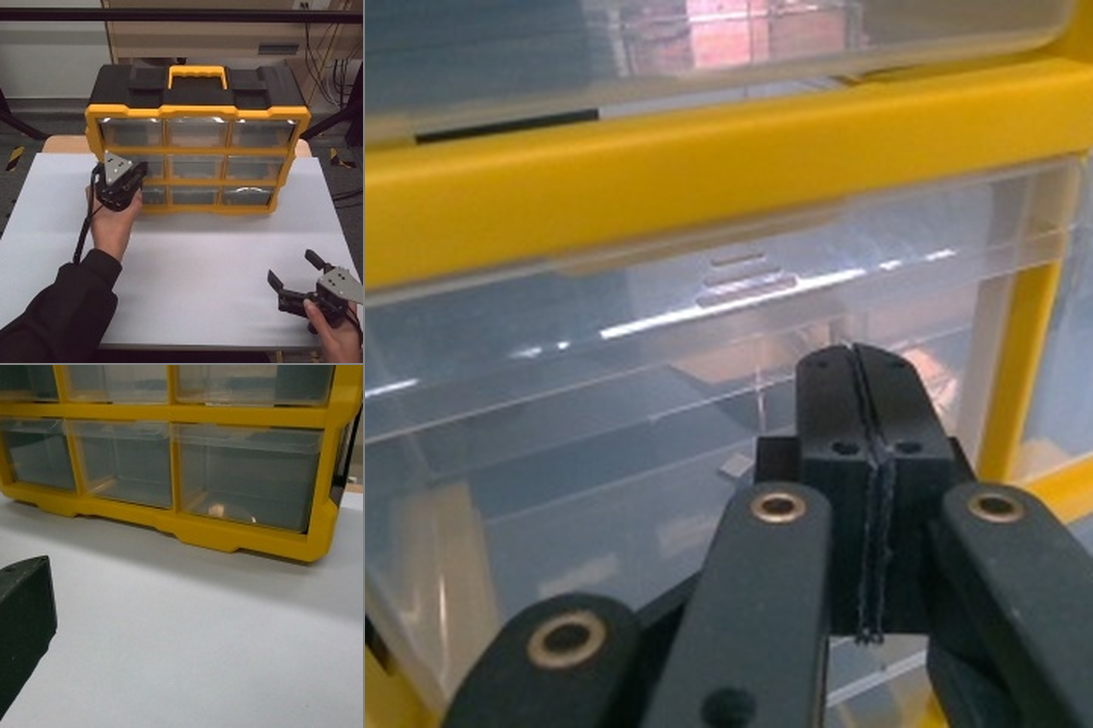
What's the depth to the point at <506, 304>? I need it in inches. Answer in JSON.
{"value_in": 3.1}

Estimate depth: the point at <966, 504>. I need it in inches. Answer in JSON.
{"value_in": 2.9}

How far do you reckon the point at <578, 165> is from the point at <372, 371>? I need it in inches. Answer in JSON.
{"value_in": 1.3}

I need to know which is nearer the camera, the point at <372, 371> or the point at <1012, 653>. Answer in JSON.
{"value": "point at <1012, 653>"}

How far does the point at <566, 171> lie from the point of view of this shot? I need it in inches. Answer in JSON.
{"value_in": 2.8}

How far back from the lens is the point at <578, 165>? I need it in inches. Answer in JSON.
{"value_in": 2.8}

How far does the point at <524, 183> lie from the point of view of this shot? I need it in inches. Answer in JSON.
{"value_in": 2.7}

